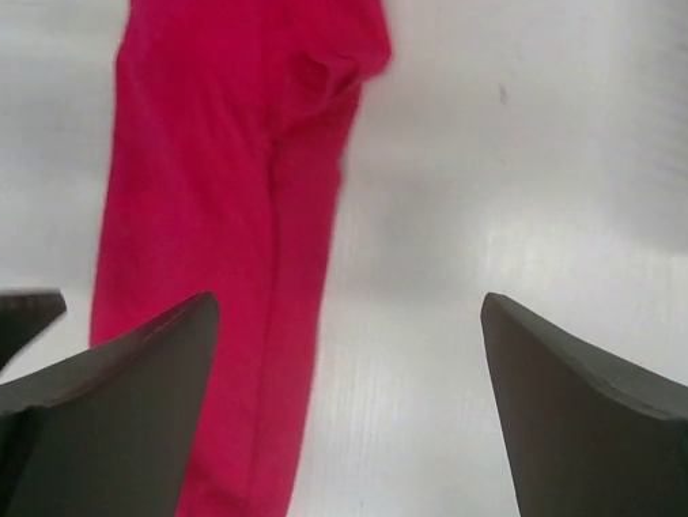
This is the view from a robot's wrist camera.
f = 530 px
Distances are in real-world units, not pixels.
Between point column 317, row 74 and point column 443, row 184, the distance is 11 cm.
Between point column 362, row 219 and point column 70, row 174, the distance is 22 cm.
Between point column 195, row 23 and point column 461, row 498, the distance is 37 cm.
